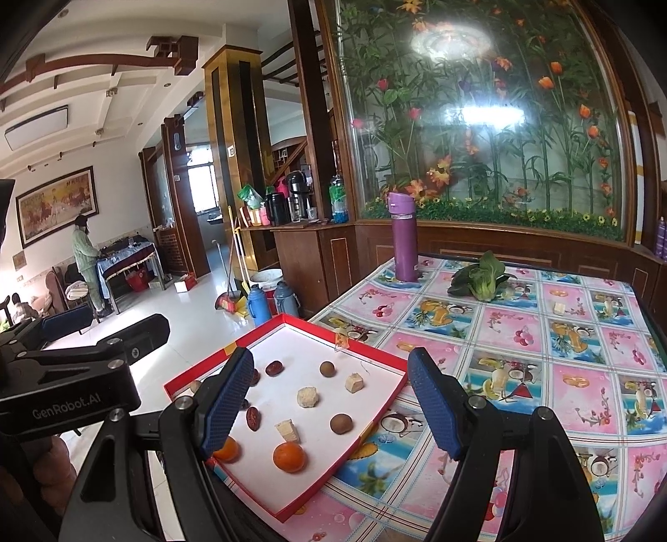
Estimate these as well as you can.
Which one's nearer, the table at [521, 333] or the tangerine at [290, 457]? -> the tangerine
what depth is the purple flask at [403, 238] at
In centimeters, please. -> 60.5 cm
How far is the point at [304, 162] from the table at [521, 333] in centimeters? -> 206.5 cm
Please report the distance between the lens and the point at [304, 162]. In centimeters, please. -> 201.5 cm
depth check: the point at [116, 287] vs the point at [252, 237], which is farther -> the point at [116, 287]
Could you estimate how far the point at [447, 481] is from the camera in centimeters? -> 18.0 cm
